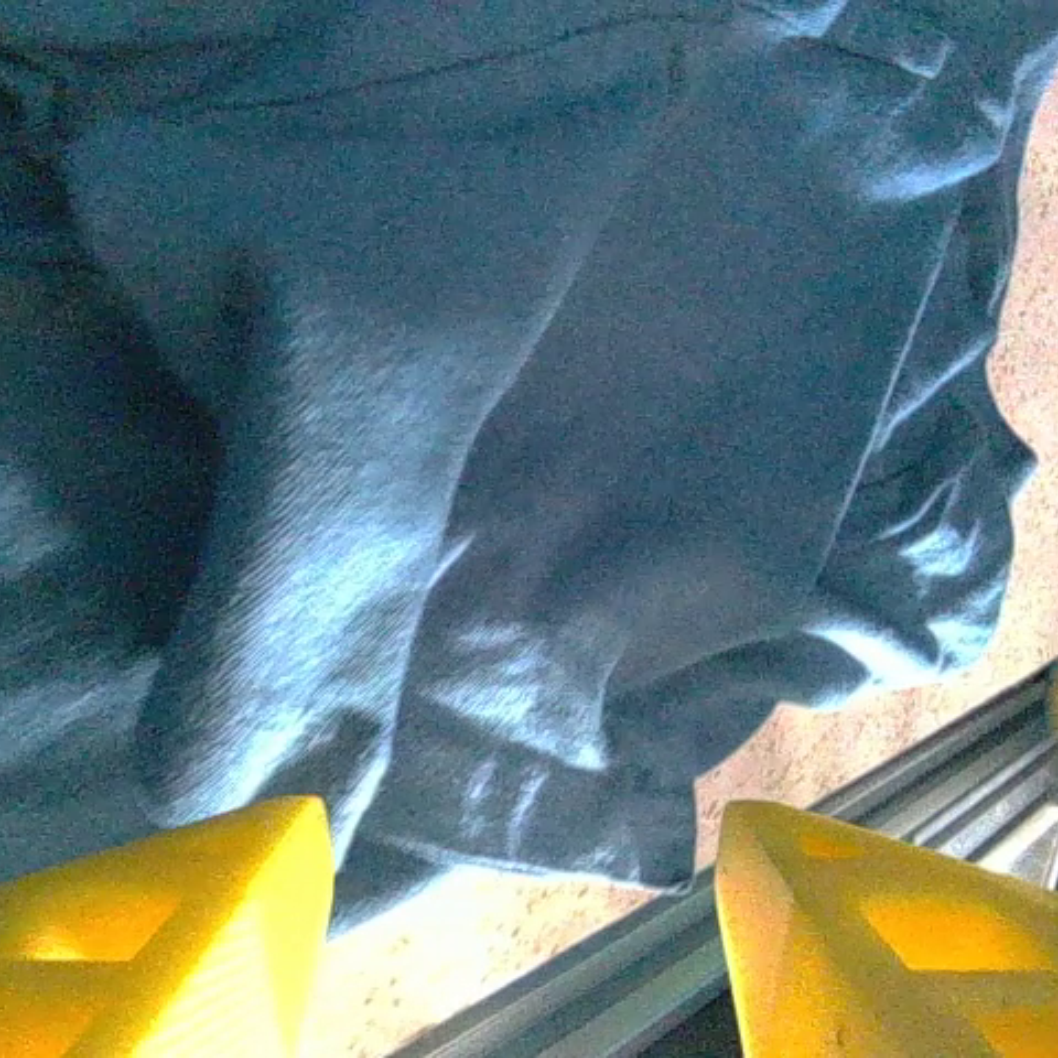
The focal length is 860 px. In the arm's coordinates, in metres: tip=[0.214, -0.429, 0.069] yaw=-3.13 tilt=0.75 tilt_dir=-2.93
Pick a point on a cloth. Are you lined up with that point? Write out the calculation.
Cloth: pixel (406, 413)
Where the gripper would land, going straight down: (352, 715)
Error right in the picture ≈ 0.008 m
Error up in the picture ≈ 0.041 m
Picture right, in the arm's axes = (cos(yaw), sin(yaw)) = (cos(-3.13), sin(-3.13)) = (-1.000, -0.012)
Picture up, in the arm's axes = (-sin(yaw), cos(yaw)) = (0.012, -1.000)
Move = error right × picture right + error up × picture up = 0.008 × (-1.000, -0.012) + 0.041 × (0.012, -1.000) = (-0.008, -0.041) m
New position = tip + move = (0.214, -0.429) + (-0.008, -0.041) = (0.206, -0.470) m
Distance to move = √((-0.008)² + (-0.041)²) = 0.042 m
Lined up (within 0.02 m)? 0.042 ≥ 0.02, so no
